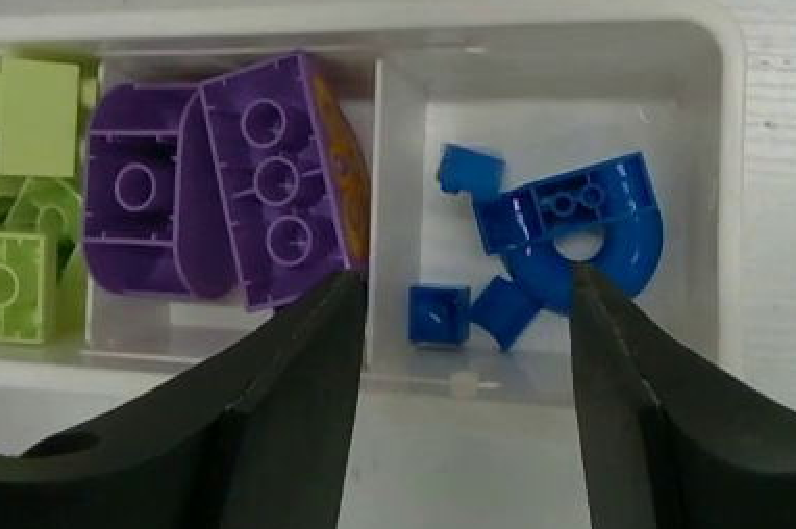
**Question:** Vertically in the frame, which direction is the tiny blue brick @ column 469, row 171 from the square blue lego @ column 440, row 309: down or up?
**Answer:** up

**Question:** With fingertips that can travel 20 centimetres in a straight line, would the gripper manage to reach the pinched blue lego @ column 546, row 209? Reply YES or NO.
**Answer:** YES

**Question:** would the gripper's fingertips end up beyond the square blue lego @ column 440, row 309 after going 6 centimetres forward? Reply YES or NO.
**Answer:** YES

